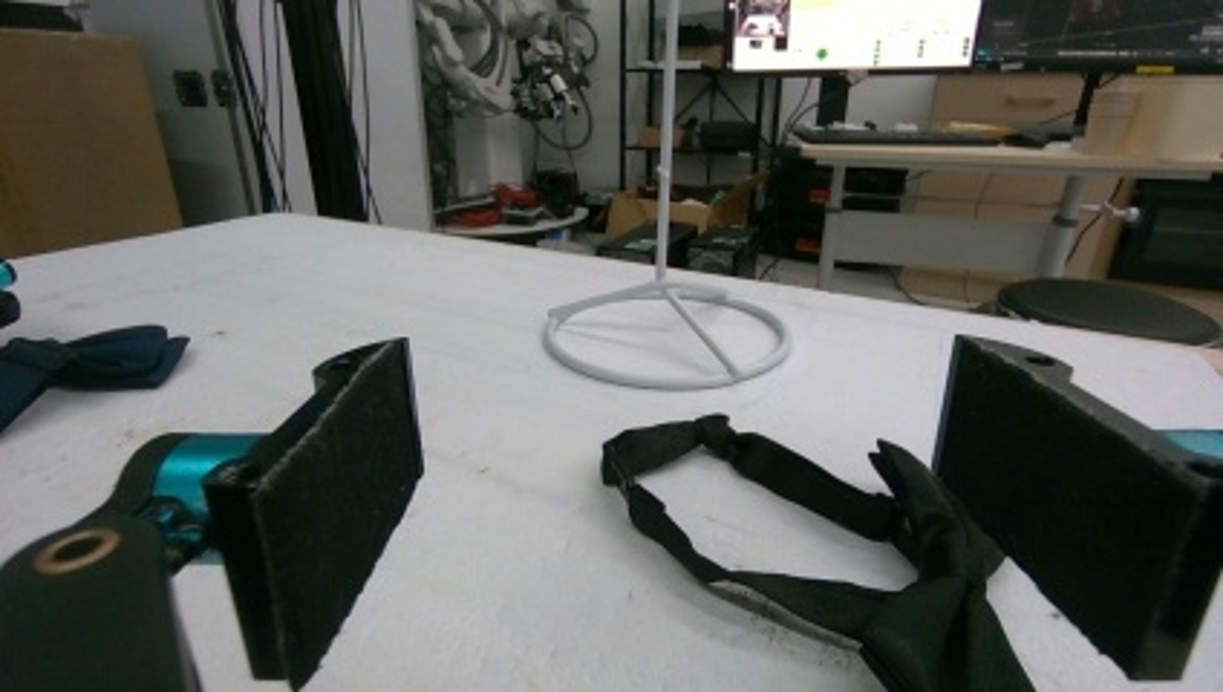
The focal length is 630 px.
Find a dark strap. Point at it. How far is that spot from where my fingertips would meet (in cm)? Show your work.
Where the fingertips would meet: pixel (661, 392), depth ~ 11.2 cm
Dark strap: pixel (927, 627), depth ~ 14.4 cm
Forward = object depth - fingertip depth = 14.4 - 11.2 = 3.2 cm
Right of the fingertips ~ 6.4 cm
Down from the fingertips ~ 5.7 cm
Straight-line distance = sqrt(forward**2 + right**2 + down**2) = sqrt(3.2**2 + 6.4**2 + 5.7**2) = 9.1 cm
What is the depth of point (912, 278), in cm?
251.6
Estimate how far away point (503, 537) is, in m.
0.201
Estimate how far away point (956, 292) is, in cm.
241.0
